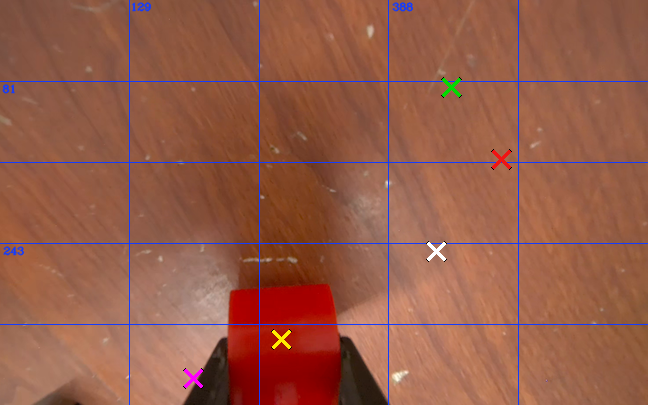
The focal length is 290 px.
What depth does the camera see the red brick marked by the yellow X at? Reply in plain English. The camera is 8.3 cm from the red brick marked by the yellow X.
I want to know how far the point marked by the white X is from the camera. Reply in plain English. The point marked by the white X sits about 11.3 cm away.
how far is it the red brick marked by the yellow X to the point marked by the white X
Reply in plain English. Looks like 6.3 cm.
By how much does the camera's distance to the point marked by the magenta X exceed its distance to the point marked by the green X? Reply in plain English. That's about 2.2 cm.
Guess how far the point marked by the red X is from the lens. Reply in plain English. Depth: 10.5 cm.
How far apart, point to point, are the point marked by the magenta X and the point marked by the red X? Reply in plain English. approx 13.7 cm
